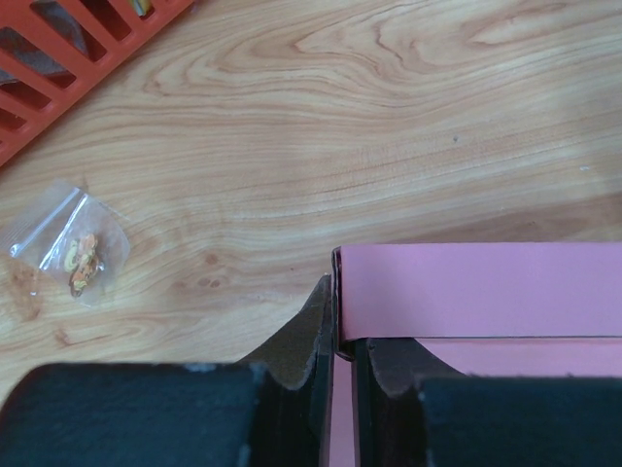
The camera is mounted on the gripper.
Question: What depth does the camera see the spot at pixel (89,34) at? (Unit: cm)
Answer: Approx. 18.6 cm.

Question: Need the closer of the thin pink card near (531,290) and the spot at pixel (564,405) to the camera.
Answer: The spot at pixel (564,405).

Question: What's the distance between the spot at pixel (501,138) and the thin pink card near (531,290)? (Unit: cm)
Answer: Approx. 11.3 cm.

Question: distance the spot at pixel (99,22) and the spot at pixel (17,274)
(Unit: cm)
Answer: Approx. 12.3 cm.

